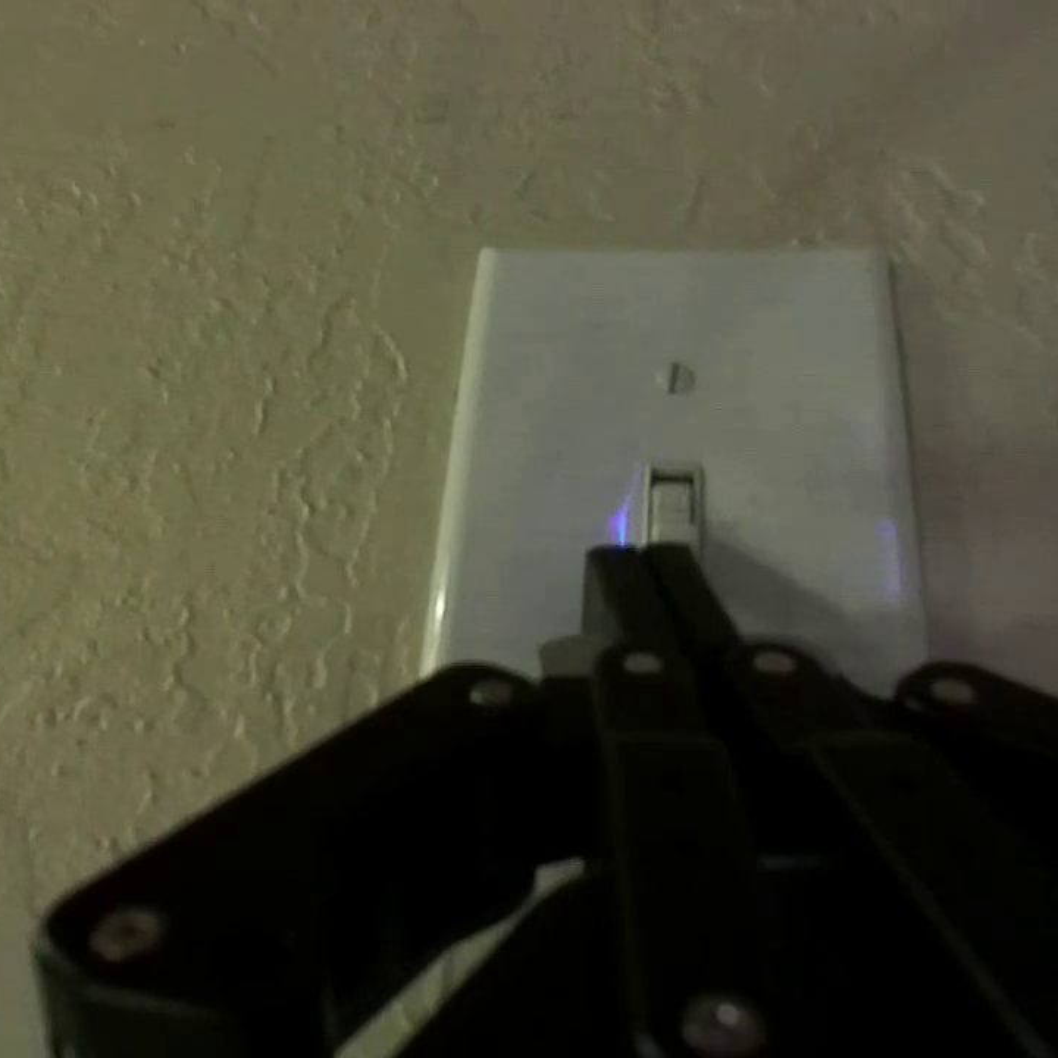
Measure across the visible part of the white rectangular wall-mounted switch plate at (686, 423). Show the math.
Physical span: about 8.2 cm
Edges: (451, 451), (912, 471)
Span in pixels = sqrt((912 - 451)^2 + (471 - 451)^2) = 461 px
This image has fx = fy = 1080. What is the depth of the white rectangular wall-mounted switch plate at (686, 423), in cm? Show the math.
Depth = focal length * physical span / span in pixels = 1080 * 8.2 / 461 = 19.2 cm
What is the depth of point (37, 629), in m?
0.20
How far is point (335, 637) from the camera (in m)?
0.19
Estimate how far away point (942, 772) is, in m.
0.10
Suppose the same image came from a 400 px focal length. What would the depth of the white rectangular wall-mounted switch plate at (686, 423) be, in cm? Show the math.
Depth = focal length * physical span / span in pixels = 400 * 8.2 / 461 = 7.1 cm
